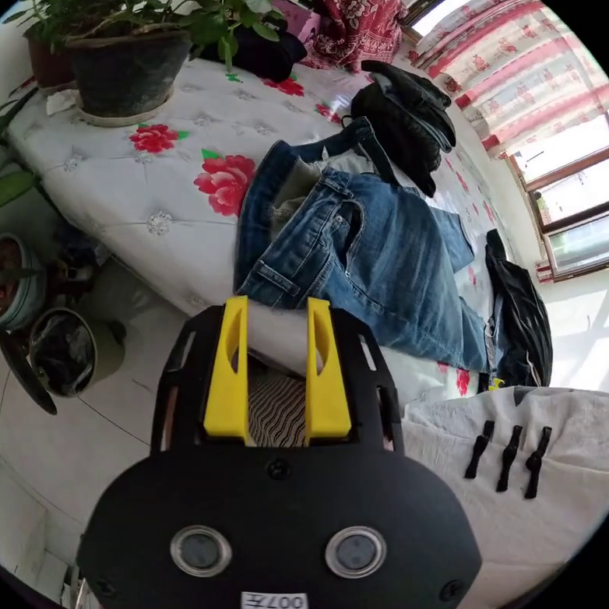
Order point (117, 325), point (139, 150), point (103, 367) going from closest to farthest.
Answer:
point (139, 150) → point (103, 367) → point (117, 325)

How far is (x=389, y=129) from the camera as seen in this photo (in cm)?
52.1

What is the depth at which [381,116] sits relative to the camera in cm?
51.3

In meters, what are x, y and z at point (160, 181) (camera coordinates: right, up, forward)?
(-0.216, 0.188, 0.255)

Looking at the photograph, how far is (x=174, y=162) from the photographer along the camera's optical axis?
0.270m

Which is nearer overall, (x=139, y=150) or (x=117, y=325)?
(x=139, y=150)

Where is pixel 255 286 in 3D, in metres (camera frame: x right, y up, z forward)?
(-0.066, 0.024, 0.292)

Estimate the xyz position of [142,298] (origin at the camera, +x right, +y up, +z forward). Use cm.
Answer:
(-83.9, 2.8, 94.6)

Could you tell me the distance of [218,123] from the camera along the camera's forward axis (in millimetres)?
325

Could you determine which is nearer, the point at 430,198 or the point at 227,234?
the point at 227,234

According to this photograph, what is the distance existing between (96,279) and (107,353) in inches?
19.28

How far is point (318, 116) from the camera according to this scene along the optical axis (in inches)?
18.89

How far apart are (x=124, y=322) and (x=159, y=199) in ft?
3.174

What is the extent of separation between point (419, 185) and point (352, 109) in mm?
365

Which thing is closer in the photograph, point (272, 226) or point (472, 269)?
point (272, 226)

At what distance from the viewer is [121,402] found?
0.791 meters

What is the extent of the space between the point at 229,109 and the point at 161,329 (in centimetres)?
103.4

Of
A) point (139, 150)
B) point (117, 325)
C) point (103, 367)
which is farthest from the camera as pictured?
point (117, 325)

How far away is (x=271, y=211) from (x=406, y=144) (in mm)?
574

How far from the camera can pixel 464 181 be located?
4.048 feet

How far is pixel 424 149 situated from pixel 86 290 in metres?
1.568

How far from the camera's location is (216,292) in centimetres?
29.0

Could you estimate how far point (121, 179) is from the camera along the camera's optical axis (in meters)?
0.223
